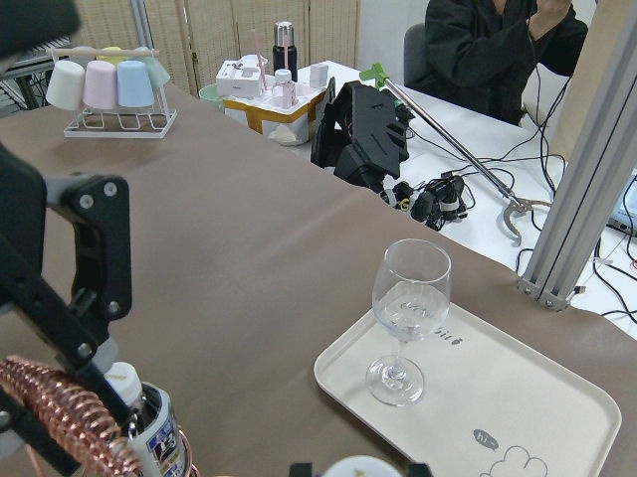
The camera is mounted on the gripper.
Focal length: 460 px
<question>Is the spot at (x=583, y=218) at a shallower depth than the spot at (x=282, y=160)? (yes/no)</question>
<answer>yes</answer>
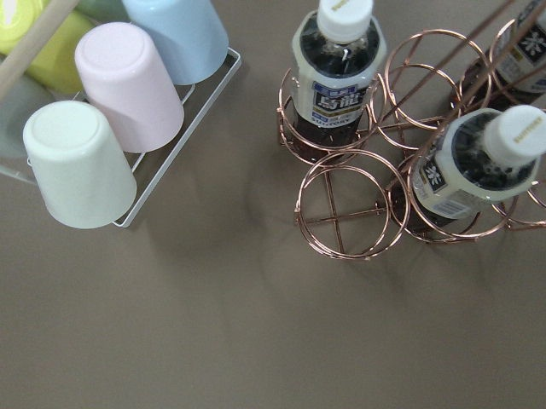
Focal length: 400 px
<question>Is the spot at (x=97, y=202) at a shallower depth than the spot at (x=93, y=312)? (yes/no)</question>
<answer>yes</answer>
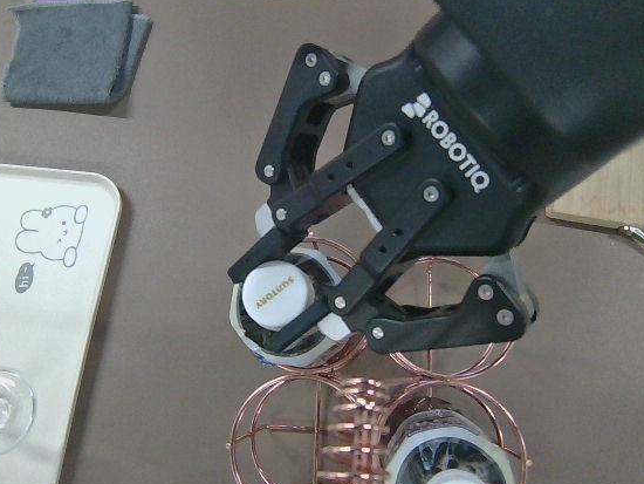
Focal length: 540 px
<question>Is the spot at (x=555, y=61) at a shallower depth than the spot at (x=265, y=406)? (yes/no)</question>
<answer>yes</answer>
